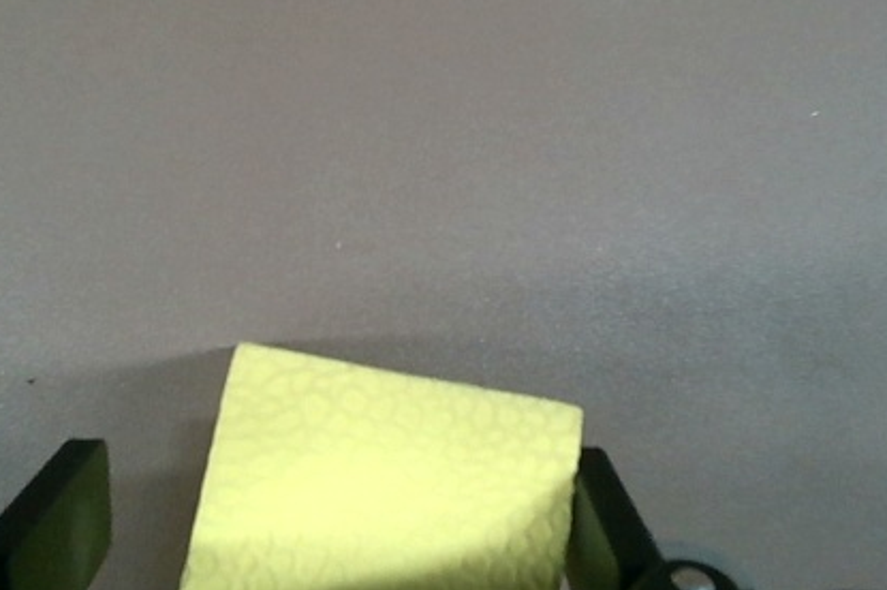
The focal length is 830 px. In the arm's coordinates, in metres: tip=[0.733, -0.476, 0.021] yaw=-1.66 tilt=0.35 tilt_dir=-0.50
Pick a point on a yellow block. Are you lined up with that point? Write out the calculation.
Yellow block: pixel (381, 516)
Where the gripper would land: (335, 493)
Error right in the image ≈ 0.004 m
Error up in the image ≈ 0.001 m
Image right, in the arm's axes = (cos(yaw), sin(yaw)) = (cos(-1.66), sin(-1.66)) = (-0.089, -0.996)
Image up, in the arm's axes = (-sin(yaw), cos(yaw)) = (0.996, -0.089)
Move = error right × image right + error up × image up = 0.004 × (-0.089, -0.996) + 0.001 × (0.996, -0.089) = (0.001, -0.004) m
New position = tip + move = (0.733, -0.476) + (0.001, -0.004) = (0.734, -0.480) m
Distance to move = √(0.001² + (-0.004)²) = 0.004 m
Lined up (within 0.02 m)? 0.004 < 0.02, so yes
